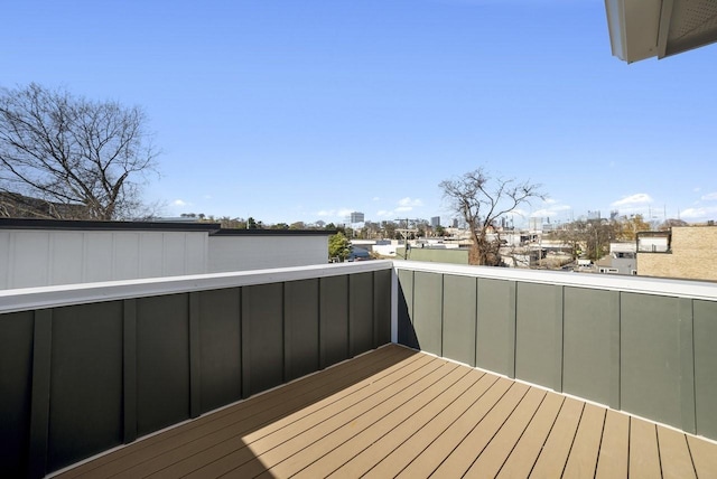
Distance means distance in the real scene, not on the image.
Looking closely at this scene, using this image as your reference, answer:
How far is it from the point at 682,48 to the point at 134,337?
282 cm

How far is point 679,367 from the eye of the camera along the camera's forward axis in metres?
2.07

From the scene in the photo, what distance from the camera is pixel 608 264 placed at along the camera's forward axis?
22812 mm

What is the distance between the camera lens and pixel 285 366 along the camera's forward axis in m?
2.70

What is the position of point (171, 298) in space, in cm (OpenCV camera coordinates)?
(-119, 37, 207)

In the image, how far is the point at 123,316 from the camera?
1.87 m

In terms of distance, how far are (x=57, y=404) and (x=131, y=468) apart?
50cm

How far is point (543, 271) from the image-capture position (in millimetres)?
2588

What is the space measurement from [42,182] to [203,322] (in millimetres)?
15972

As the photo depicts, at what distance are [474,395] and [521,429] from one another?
1.55ft

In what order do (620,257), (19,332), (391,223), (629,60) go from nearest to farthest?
1. (629,60)
2. (19,332)
3. (620,257)
4. (391,223)

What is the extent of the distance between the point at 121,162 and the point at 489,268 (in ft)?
58.8

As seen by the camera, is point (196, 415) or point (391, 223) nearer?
point (196, 415)

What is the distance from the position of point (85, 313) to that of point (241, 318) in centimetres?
91

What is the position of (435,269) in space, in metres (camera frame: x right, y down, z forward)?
(0.77, 0.30, 3.24)

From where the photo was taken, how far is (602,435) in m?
2.00

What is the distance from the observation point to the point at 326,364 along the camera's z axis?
302 cm

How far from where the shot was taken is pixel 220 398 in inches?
91.2

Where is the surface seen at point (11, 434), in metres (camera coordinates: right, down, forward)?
(-1.65, 0.93, 1.55)

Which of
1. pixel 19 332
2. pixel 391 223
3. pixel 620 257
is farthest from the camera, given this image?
pixel 391 223

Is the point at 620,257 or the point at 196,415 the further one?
the point at 620,257

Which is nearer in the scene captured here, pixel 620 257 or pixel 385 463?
pixel 385 463

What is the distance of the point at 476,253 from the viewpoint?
2031 cm
